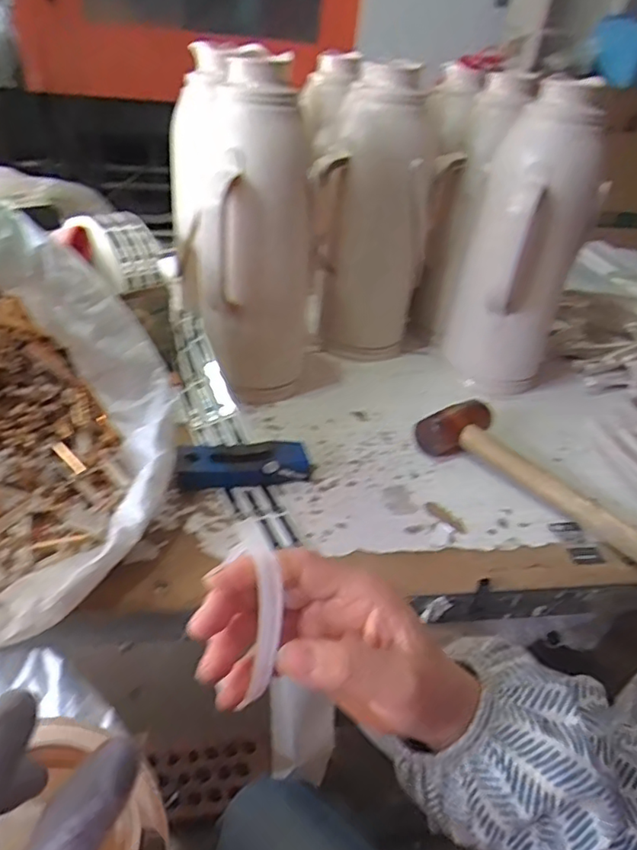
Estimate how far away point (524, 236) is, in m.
0.652
